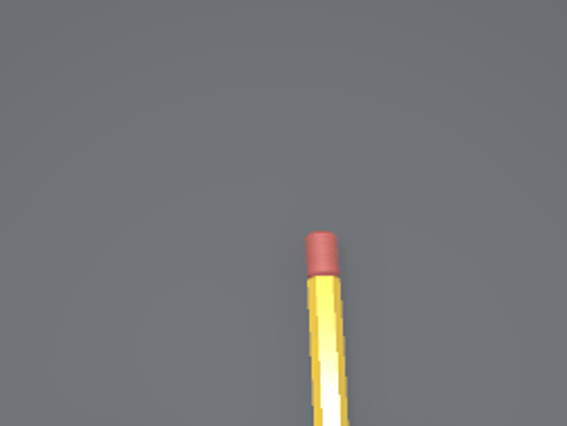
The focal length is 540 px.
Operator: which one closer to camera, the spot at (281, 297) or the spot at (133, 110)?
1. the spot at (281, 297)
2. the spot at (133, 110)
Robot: 1
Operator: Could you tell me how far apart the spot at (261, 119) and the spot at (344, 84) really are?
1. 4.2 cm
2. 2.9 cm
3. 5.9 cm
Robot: 2
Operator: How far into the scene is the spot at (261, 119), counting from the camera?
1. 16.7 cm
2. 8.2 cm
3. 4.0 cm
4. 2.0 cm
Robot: 1
